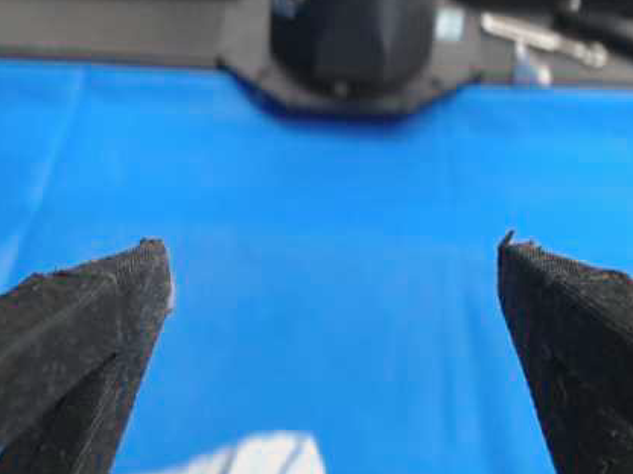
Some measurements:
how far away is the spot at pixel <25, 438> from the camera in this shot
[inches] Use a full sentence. The depth of the spot at pixel <25, 438> is 5.2 inches.
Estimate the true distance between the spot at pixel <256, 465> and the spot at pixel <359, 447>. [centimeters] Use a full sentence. In the real scene, the spot at pixel <256, 465> and the spot at pixel <359, 447> are separated by 6.7 centimeters, point to point.
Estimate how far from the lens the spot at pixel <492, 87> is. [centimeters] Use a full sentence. The spot at pixel <492, 87> appears at a camera distance of 75.4 centimeters.
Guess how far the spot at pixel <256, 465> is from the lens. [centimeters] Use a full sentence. The spot at pixel <256, 465> sits 44.1 centimeters from the camera.
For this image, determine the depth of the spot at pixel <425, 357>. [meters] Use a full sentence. From where the picture was taken, the spot at pixel <425, 357> is about 0.536 meters away.
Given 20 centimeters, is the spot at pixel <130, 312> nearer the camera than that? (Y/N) Y
